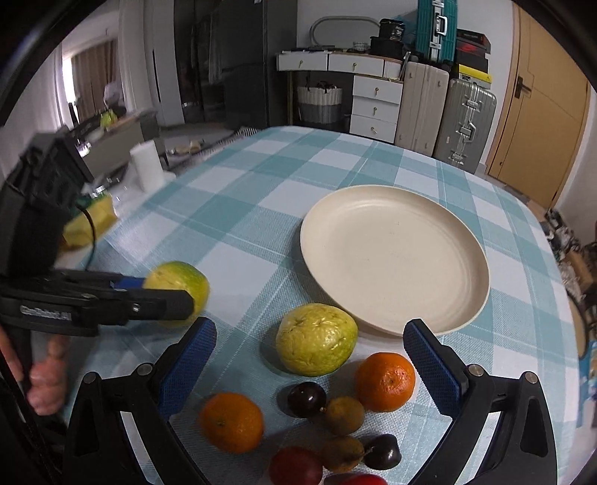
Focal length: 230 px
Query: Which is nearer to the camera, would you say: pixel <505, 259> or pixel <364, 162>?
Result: Should be pixel <505, 259>.
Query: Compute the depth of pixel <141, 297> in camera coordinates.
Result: I'd say 4.0 inches.
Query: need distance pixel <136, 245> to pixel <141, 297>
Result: ~7.2 inches
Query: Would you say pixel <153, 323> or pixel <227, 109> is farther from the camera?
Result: Looks like pixel <227, 109>.
